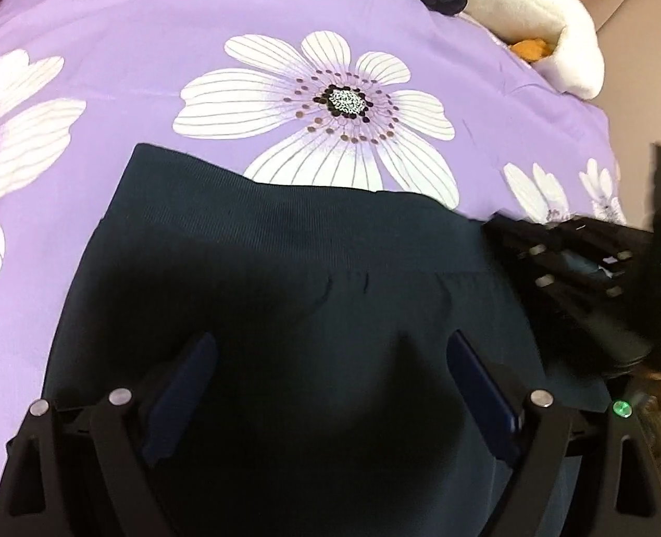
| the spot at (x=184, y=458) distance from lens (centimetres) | 9.5 |
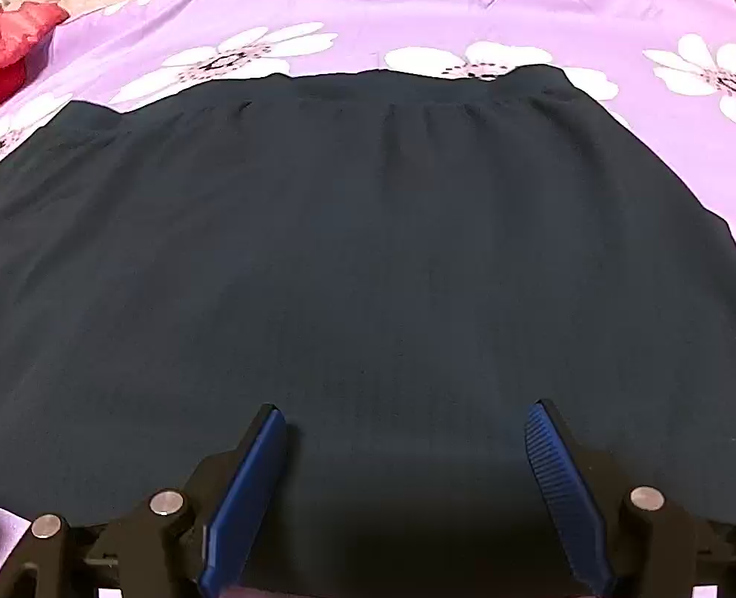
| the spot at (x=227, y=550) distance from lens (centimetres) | 7.1 |
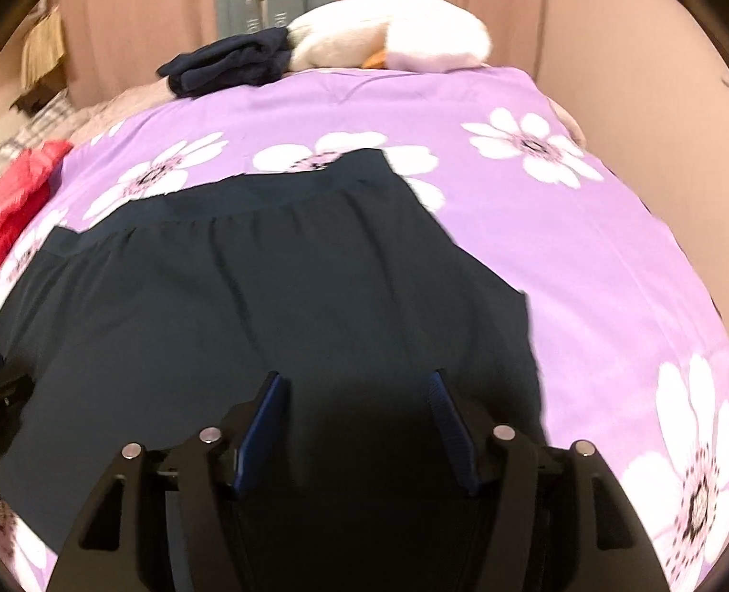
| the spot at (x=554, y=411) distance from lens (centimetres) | 12.9 |
